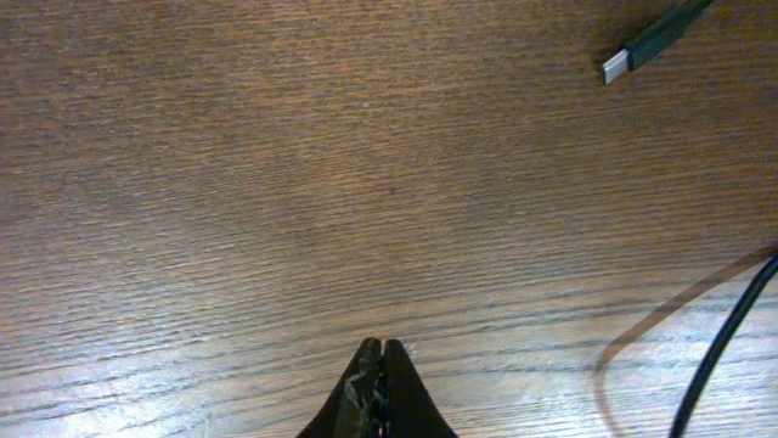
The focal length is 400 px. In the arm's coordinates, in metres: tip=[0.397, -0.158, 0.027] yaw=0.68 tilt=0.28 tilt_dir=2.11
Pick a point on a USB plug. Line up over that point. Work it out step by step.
USB plug: pixel (632, 55)
Where the gripper would land: (383, 304)
Offset right in the image ≈ 0.069 m
Offset up in the image ≈ 0.076 m
Image right, in the arm's axes = (cos(yaw), sin(yaw)) = (cos(0.68), sin(0.68)) = (0.778, 0.629)
Image up, in the arm's axes = (-sin(yaw), cos(yaw)) = (-0.629, 0.778)
Move = offset right × image right + offset up × image up = 0.069 × (0.778, 0.629) + 0.076 × (-0.629, 0.778) = (0.006, 0.103) m
Target = tip + move = (0.397, -0.158) + (0.006, 0.103) = (0.403, -0.055) m
Distance to move = √(0.006² + 0.103²) = 0.103 m
Lined up before the move (within 0.02 m)? 0.103 ≥ 0.02, so no
